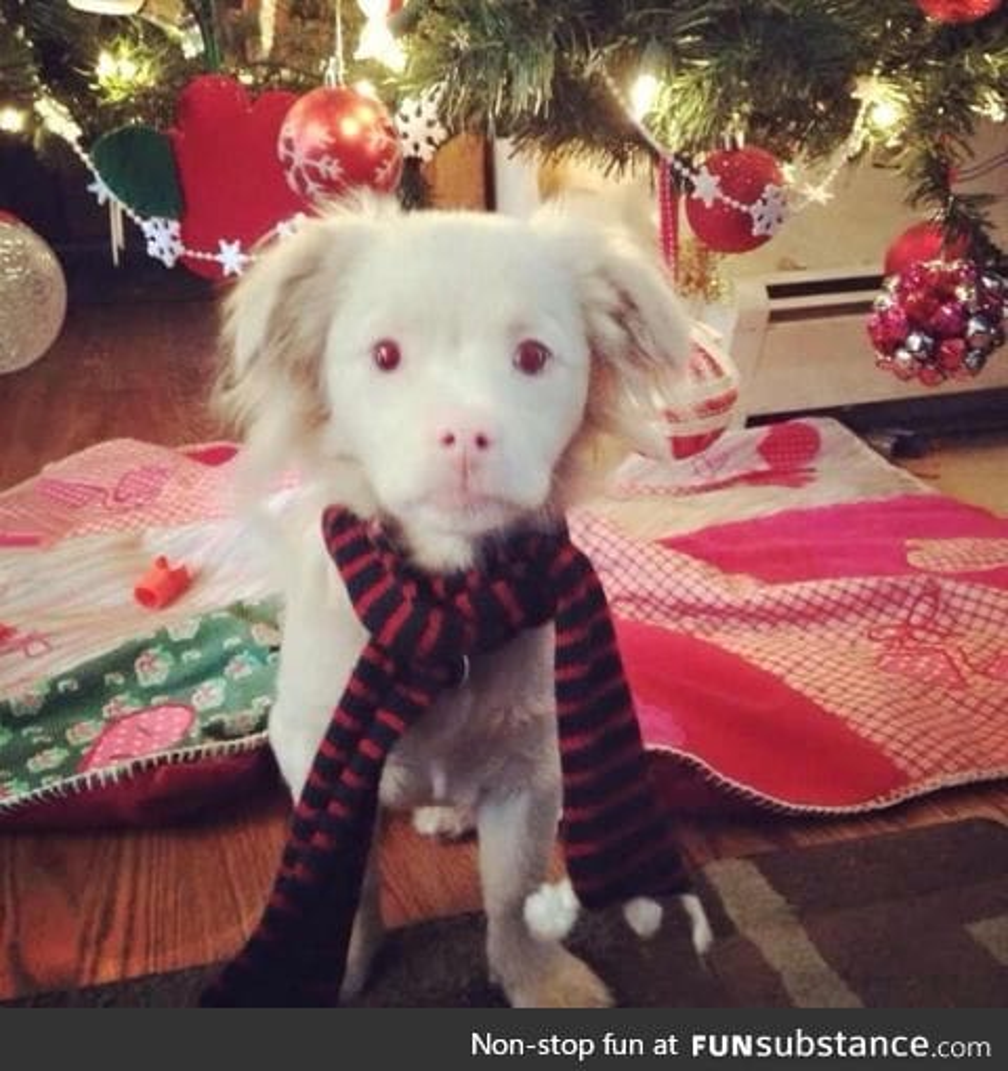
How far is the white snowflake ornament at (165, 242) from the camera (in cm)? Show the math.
Edge pixels: (167, 219), (167, 268)
Physical size ≈ 5.0 cm
Size in pixels = 268 - 219 = 49 px
Focal length ≈ 1140 px
Depth = focal length · physical size / size in pixels = 1140 · 5.0 / 49 = 116.3 cm
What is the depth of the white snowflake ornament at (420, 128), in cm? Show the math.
Edge pixels: (423, 89), (423, 162)
Physical size ≈ 7.3 cm
Size in pixels = 162 - 89 = 73 px
Depth = focal length · physical size / size in pixels = 1140 · 7.3 / 73 = 114.0 cm
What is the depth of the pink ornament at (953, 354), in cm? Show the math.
Edge pixels: (953, 337), (953, 375)
Physical size ≈ 4.0 cm
Size in pixels = 375 - 337 = 38 px
Depth = focal length · physical size / size in pixels = 1140 · 4.0 / 38 = 120.0 cm
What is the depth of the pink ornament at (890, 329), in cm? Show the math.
Edge pixels: (888, 310), (888, 355)
Physical size ≈ 4.8 cm
Size in pixels = 355 - 310 = 45 px
Depth = focal length · physical size / size in pixels = 1140 · 4.8 / 45 = 121.6 cm
